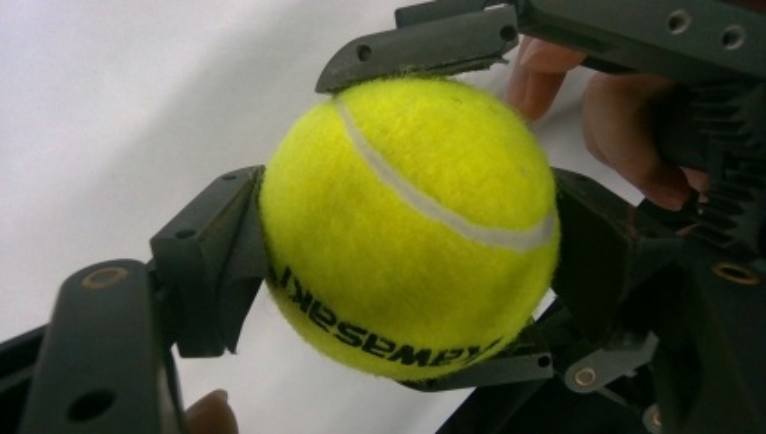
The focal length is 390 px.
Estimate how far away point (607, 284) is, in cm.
7.7
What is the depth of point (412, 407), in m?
0.21
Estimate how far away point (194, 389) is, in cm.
17.5
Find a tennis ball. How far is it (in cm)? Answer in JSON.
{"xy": [407, 203], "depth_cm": 7.3}
